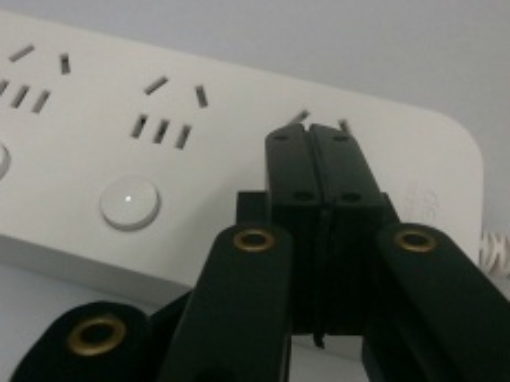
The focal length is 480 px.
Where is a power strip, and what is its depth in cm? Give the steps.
Pixel: (45, 144)
Edge pixels: (106, 290), (162, 49)
Size in the image = √((162 - 106)² + (290 - 49)²) = 247 px
Actual size ≈ 7.2 cm
Depth = focal length × actual size / size in the image = 480 × 7.2 / 247 = 14.0 cm
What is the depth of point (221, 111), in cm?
13.6
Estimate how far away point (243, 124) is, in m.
0.135
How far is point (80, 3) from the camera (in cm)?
19.4
